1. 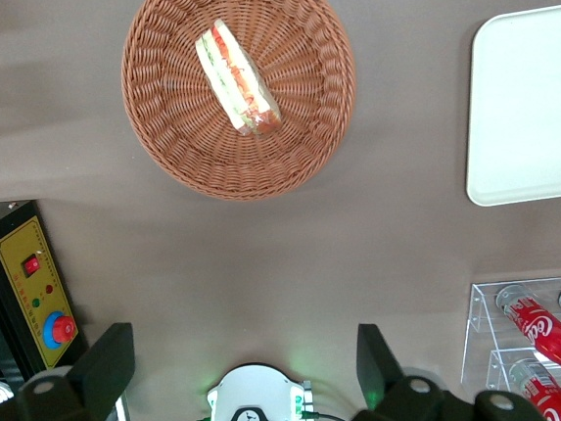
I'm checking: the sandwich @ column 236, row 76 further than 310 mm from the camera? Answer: Yes
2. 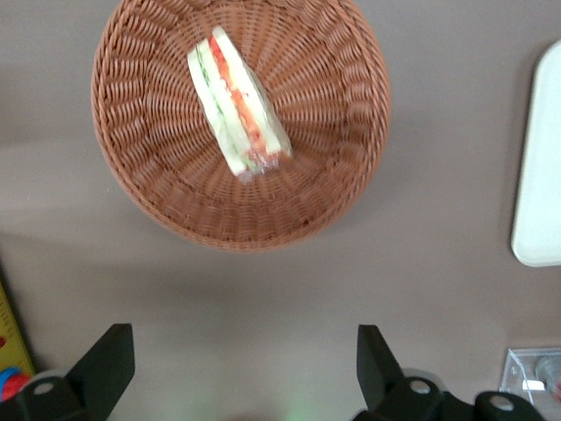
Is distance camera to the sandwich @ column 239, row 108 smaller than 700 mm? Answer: Yes
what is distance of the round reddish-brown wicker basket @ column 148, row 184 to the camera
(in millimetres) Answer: 420
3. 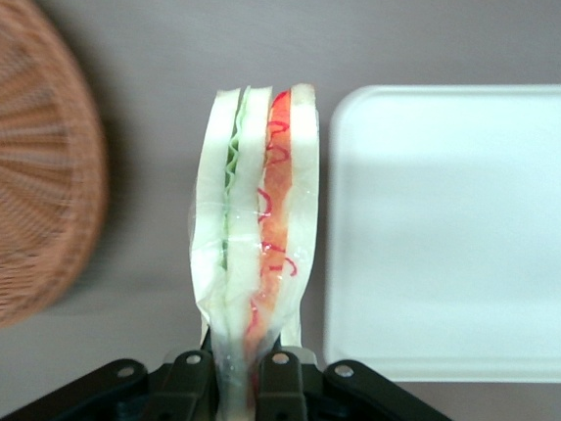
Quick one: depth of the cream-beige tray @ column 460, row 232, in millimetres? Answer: 327
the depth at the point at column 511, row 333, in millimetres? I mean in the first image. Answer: 673
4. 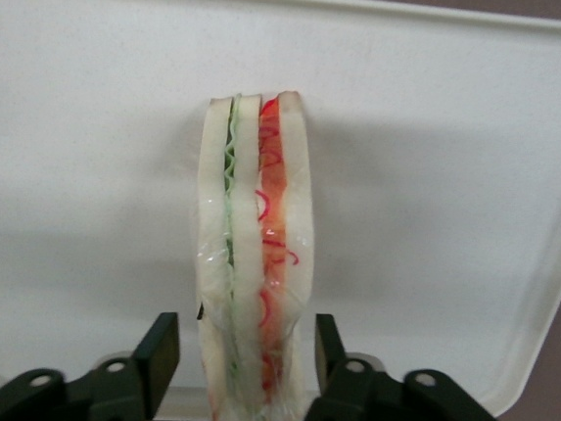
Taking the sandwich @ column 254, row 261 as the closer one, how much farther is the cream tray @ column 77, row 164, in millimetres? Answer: 63
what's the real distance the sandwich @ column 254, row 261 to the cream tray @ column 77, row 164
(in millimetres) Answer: 126
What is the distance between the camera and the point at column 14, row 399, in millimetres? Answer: 97
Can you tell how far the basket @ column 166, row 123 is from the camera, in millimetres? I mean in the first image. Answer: 530
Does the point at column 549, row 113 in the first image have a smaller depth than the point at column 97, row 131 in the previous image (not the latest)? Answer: No
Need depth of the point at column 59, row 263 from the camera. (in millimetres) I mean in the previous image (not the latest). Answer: 296
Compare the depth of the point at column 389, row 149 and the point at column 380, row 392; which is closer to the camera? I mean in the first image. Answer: point at column 380, row 392
